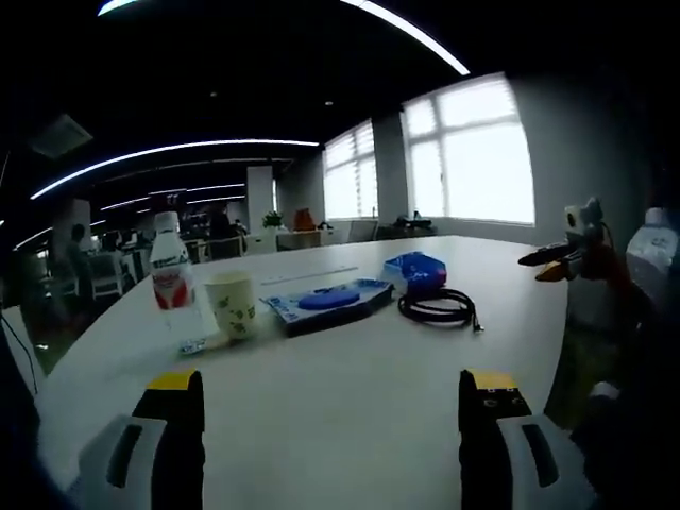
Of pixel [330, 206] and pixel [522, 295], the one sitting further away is pixel [330, 206].
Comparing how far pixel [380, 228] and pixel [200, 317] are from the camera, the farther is pixel [380, 228].
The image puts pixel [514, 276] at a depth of 0.48 meters.
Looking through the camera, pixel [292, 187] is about 5.81 meters away.
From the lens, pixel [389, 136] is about 3.09 meters away.
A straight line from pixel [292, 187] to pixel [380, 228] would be 3.64 meters long.
